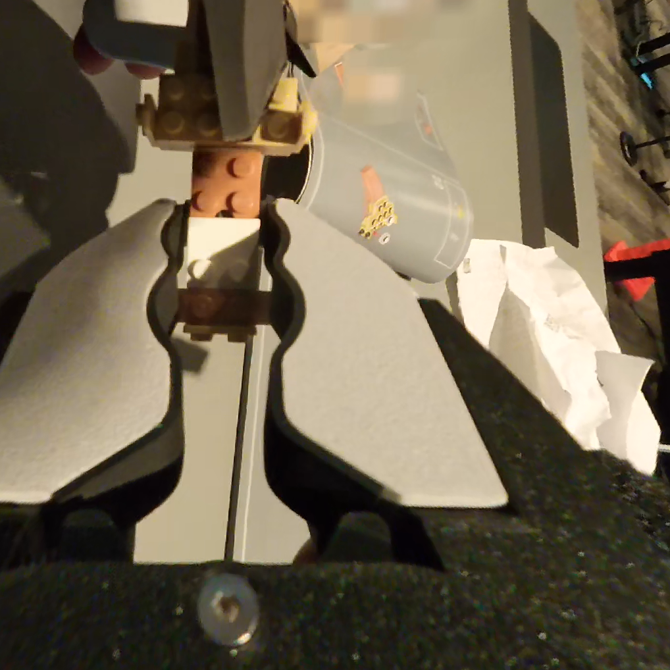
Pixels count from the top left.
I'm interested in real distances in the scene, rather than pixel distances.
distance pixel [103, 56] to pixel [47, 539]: 15.8 cm
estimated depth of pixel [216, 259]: 11.6 cm
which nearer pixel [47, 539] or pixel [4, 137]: pixel [47, 539]
